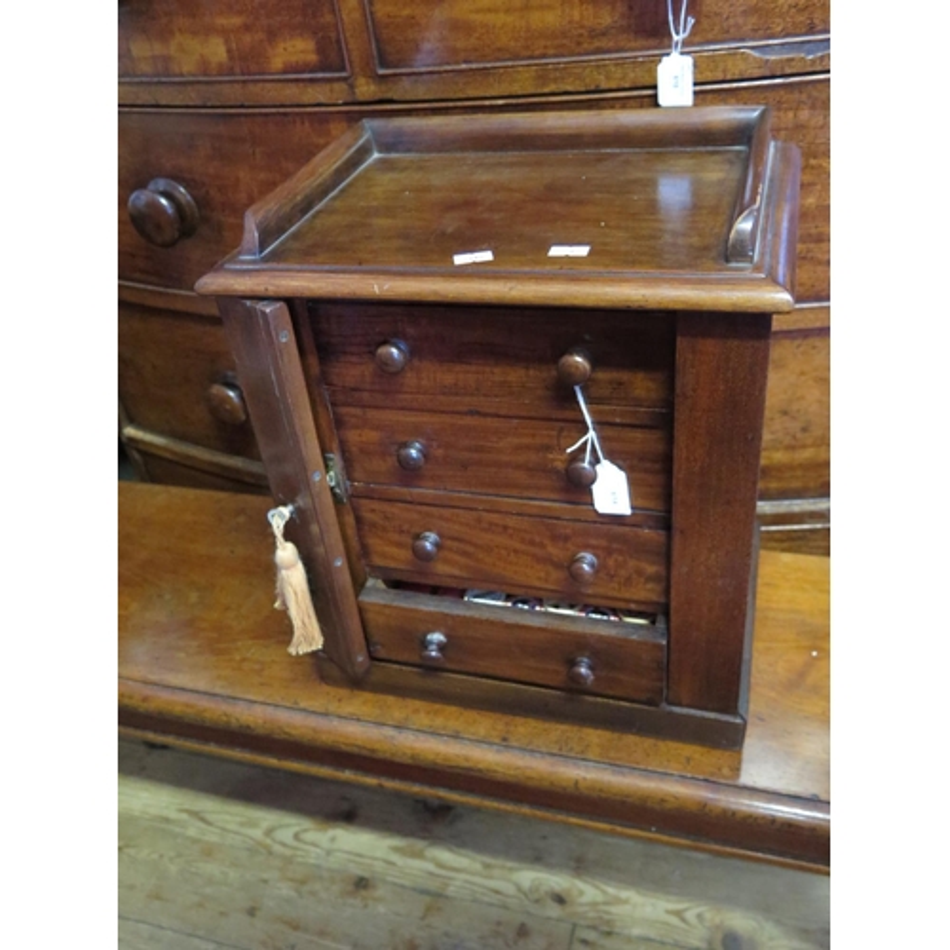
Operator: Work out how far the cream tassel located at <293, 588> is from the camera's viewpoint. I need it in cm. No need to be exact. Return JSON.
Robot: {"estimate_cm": 90}
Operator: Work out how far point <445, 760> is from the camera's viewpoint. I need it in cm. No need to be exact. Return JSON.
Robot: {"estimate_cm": 95}
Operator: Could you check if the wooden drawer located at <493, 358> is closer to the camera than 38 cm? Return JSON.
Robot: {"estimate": false}
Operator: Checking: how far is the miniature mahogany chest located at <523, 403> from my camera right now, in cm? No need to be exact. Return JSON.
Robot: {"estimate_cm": 82}
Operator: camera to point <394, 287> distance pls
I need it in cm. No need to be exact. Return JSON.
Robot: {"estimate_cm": 77}
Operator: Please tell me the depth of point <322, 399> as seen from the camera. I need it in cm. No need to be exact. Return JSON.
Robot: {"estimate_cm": 85}
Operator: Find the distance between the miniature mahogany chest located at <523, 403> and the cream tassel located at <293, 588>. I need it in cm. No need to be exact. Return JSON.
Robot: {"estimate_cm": 20}
